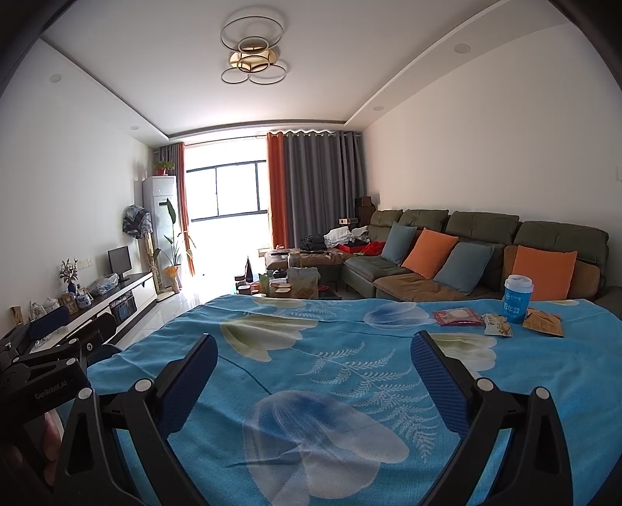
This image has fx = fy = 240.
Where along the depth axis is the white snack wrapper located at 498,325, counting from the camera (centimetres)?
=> approximately 28.3 centimetres
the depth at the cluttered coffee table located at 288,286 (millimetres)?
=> approximately 1243 millimetres
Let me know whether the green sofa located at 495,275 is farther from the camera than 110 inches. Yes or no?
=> no
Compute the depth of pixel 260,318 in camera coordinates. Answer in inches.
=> approximately 15.8 inches
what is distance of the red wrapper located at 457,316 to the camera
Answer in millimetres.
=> approximately 340 millimetres
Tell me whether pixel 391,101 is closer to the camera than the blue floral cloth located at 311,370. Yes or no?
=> no
